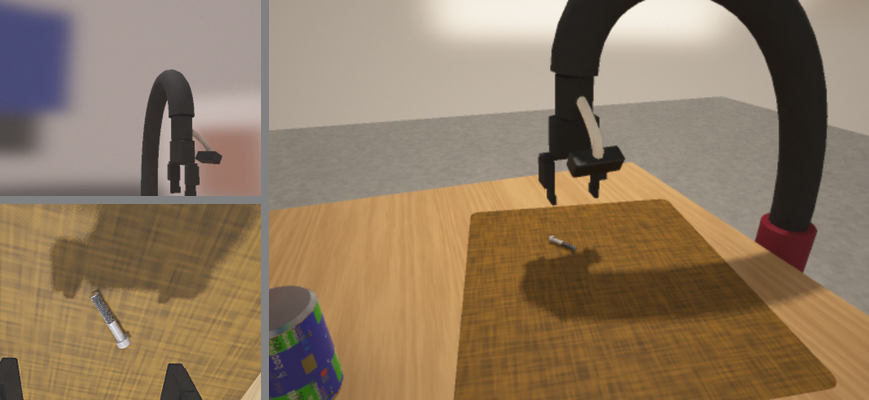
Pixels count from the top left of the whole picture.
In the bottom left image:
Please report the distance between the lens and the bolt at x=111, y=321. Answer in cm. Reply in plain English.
The range from the camera to the bolt at x=111, y=321 is 17.9 cm.

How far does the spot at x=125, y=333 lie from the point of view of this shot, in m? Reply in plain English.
Along the camera's viewing axis, the spot at x=125, y=333 is 0.193 m out.

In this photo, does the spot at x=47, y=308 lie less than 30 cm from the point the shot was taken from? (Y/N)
Y.

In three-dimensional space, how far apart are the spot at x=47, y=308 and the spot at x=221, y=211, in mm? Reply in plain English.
The distance separating the spot at x=47, y=308 and the spot at x=221, y=211 is roughly 144 mm.

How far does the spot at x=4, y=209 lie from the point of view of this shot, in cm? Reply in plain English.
From the lens, the spot at x=4, y=209 is about 14.8 cm away.

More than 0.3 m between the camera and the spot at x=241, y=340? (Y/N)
N.

